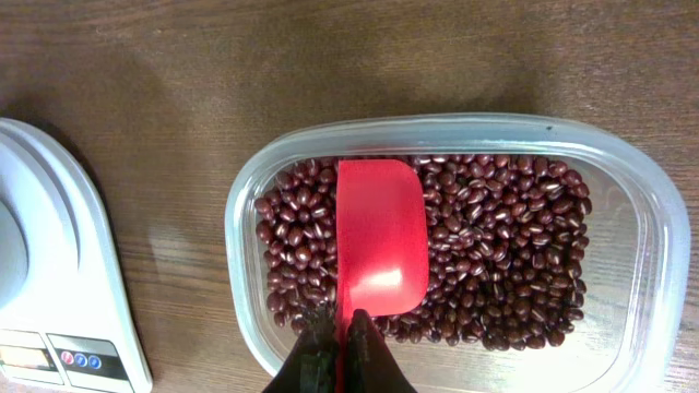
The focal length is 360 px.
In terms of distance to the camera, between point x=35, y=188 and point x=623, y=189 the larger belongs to point x=35, y=188.
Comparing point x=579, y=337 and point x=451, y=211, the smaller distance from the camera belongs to point x=451, y=211.
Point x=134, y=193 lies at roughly 24.8cm from the camera.
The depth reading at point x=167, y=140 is 23.1cm.
